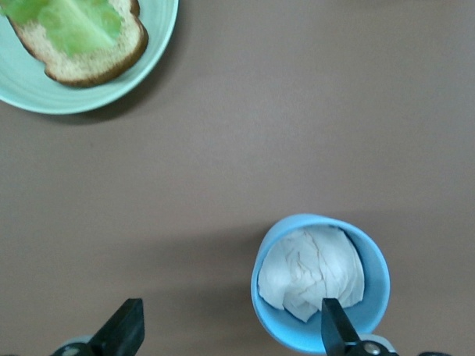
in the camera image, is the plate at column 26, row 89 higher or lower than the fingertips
Higher

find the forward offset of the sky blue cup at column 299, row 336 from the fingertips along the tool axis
0.022 meters

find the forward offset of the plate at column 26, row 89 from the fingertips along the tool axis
0.106 meters

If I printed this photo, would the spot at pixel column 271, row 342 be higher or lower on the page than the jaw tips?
Lower

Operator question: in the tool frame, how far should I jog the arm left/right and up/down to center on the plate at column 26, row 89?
0.184 meters to the left / 0.141 meters up

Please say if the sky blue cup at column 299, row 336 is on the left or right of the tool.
Right

